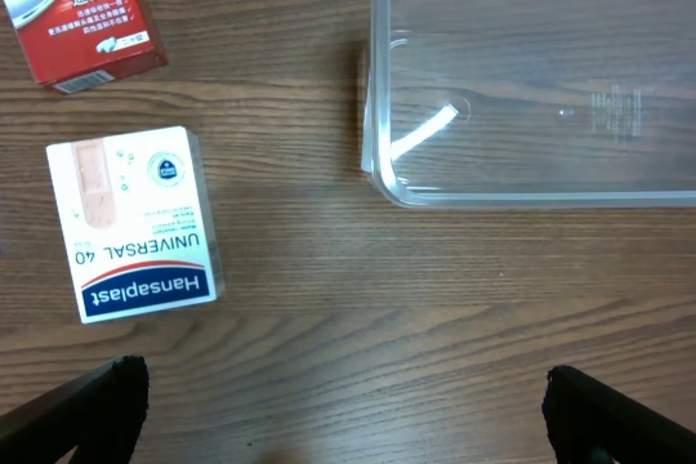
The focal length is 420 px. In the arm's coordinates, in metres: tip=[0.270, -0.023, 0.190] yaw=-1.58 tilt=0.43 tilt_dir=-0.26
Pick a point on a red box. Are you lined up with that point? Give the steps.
Red box: at (89, 39)
Where the gripper would land: (311, 268)
Offset right in the image ~ -0.131 m
Offset up in the image ~ 0.141 m
Image right, in the arm's axes = (cos(yaw), sin(yaw)) = (cos(-1.58), sin(-1.58)) = (-0.009, -1.000)
Image up, in the arm's axes = (-sin(yaw), cos(yaw)) = (1.000, -0.009)
Move = offset right * image right + offset up * image up = -0.131 * (-0.009, -1.000) + 0.141 * (1.000, -0.009) = (0.142, 0.130) m
New position = tip + move = (0.270, -0.023) + (0.142, 0.130) = (0.412, 0.107) m
Distance to move = sqrt(0.142**2 + 0.130**2) = 0.193 m
Lined up (within 0.02 m)? 0.193 >= 0.02, so no
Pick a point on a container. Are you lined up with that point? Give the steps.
Container: at (562, 103)
Where the gripper would land: (311, 268)
Offset right in the image ~ 0.184 m
Offset up in the image ~ 0.121 m
Image right, in the arm's axes = (cos(yaw), sin(yaw)) = (cos(-1.58), sin(-1.58)) = (-0.009, -1.000)
Image up, in the arm's axes = (-sin(yaw), cos(yaw)) = (1.000, -0.009)
Move = offset right * image right + offset up * image up = 0.184 * (-0.009, -1.000) + 0.121 * (1.000, -0.009) = (0.119, -0.185) m
New position = tip + move = (0.270, -0.023) + (0.119, -0.185) = (0.389, -0.208) m
Distance to move = sqrt(0.119**2 + (-0.185)**2) = 0.220 m
Lined up (within 0.02 m)? 0.220 >= 0.02, so no
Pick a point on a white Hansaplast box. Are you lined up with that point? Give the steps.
White Hansaplast box: at (129, 178)
Where the gripper would land: (311, 268)
Offset right in the image ~ -0.108 m
Offset up in the image ~ 0.059 m
Image right, in the arm's axes = (cos(yaw), sin(yaw)) = (cos(-1.58), sin(-1.58)) = (-0.009, -1.000)
Image up, in the arm's axes = (-sin(yaw), cos(yaw)) = (1.000, -0.009)
Move = offset right * image right + offset up * image up = -0.108 * (-0.009, -1.000) + 0.059 * (1.000, -0.009) = (0.060, 0.107) m
New position = tip + move = (0.270, -0.023) + (0.060, 0.107) = (0.330, 0.084) m
Distance to move = sqrt(0.060**2 + 0.107**2) = 0.123 m
Lined up (within 0.02 m)? 0.123 >= 0.02, so no
